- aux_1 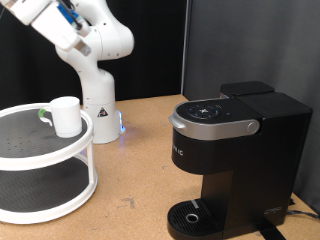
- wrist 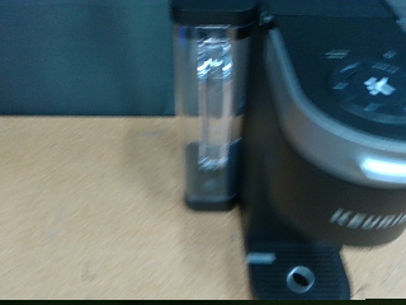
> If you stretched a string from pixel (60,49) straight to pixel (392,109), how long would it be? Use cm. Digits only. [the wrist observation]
52.3
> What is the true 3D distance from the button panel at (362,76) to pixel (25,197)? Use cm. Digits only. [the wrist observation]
48.5
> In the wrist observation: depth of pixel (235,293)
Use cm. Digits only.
47.3
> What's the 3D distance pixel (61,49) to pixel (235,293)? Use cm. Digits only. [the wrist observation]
44.5
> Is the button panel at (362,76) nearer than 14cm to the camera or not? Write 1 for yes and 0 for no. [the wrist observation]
0
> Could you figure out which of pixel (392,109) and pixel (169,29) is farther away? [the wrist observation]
pixel (169,29)
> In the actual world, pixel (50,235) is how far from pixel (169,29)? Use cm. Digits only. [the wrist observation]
34.2
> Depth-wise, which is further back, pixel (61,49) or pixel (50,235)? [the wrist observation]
pixel (61,49)
